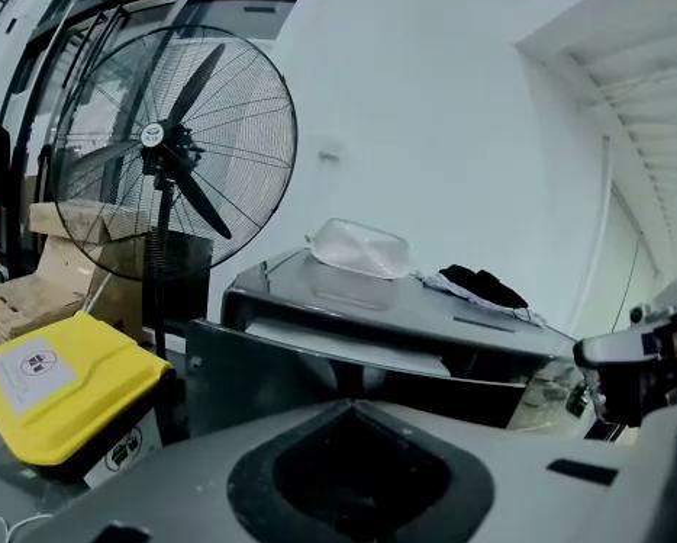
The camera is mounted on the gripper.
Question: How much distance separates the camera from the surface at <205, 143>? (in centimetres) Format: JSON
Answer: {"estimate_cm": 57.7}

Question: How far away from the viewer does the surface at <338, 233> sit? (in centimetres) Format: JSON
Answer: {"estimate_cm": 37.2}

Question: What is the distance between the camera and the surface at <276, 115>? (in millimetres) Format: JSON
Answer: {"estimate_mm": 584}

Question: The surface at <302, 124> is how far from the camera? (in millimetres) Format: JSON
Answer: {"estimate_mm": 797}

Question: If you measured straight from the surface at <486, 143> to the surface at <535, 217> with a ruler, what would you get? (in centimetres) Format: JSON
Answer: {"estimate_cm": 50.5}

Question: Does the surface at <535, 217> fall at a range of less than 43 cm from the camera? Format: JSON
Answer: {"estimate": false}

